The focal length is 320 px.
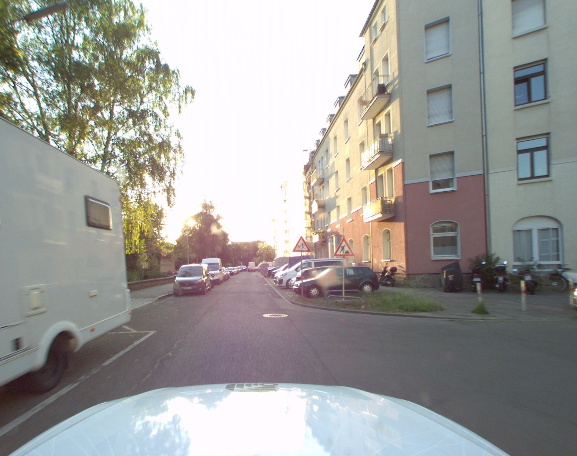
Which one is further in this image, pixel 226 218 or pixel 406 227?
pixel 226 218

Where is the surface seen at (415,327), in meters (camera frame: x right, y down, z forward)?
(3.02, 2.40, 8.08)

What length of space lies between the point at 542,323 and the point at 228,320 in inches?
313

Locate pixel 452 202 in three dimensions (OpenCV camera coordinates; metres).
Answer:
(8.24, -1.21, 18.01)

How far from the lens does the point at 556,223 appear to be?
54.4 ft

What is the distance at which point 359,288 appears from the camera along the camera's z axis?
15.3 metres

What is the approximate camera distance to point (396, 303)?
10.9 m

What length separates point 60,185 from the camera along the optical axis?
4.14m

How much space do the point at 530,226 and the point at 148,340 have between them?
17867 millimetres

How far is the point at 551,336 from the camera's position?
7.11m

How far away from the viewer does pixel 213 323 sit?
27.4ft

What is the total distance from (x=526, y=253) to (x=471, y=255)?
2.28 meters

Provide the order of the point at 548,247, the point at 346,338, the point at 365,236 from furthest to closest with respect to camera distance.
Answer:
the point at 365,236, the point at 548,247, the point at 346,338

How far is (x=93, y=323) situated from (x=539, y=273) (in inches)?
727

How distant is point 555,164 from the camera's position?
1666 cm

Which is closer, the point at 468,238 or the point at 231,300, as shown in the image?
the point at 231,300

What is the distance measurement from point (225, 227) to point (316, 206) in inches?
1264

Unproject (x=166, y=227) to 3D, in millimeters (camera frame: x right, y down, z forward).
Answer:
(-25448, -46, 64661)

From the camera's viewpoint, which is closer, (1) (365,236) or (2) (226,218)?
(1) (365,236)

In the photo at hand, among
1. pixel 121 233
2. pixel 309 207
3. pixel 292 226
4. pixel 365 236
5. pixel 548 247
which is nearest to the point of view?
pixel 121 233

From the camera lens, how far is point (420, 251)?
18.4 m

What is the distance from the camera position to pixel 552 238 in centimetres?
1669

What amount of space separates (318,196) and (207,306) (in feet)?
103
